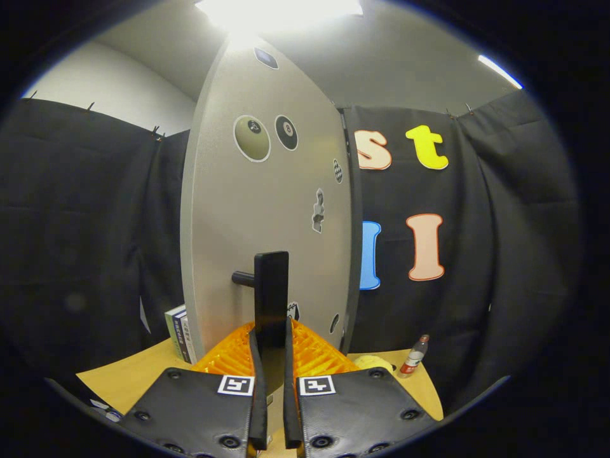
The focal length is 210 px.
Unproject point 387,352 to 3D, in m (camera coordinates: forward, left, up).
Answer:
(0.709, -0.383, -0.607)

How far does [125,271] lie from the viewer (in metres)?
0.743

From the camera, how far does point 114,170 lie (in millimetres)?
730

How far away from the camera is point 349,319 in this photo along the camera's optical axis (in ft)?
1.323

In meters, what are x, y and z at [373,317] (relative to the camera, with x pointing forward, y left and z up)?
(0.754, -0.291, -0.406)

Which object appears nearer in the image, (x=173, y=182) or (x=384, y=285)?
(x=384, y=285)

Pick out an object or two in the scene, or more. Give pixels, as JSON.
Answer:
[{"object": "black door handle", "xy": [271, 299]}]

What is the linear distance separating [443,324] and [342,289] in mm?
726

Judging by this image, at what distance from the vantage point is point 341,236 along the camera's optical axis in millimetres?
356

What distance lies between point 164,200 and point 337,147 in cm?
98.9

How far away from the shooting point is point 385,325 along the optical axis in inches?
29.16

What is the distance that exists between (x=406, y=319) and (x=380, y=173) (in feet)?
2.299

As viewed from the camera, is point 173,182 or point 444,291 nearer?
point 444,291

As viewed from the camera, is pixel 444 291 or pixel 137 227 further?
pixel 137 227

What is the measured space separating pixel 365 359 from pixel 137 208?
4.465 feet

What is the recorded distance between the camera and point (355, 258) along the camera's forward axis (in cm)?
40.8

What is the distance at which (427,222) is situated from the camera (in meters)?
0.754

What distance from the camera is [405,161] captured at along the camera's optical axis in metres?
0.795
